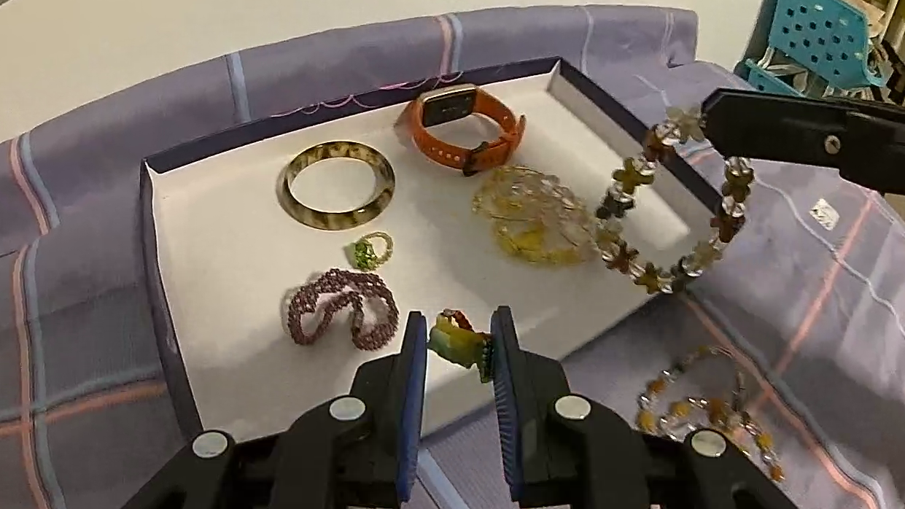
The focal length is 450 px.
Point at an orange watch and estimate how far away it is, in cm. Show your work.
Position in the image: (455, 103)
Opposite edges: (417, 99), (508, 158)
Apparent size = √((508 - 417)² + (158 - 99)²) = 108 px
Real size ≈ 6.8 cm
Distance from the camera = focal length · real size / apparent size = 450 · 6.8 / 108 = 28.3 cm
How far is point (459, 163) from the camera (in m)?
0.259
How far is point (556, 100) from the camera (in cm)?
33.8
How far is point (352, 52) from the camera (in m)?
0.305
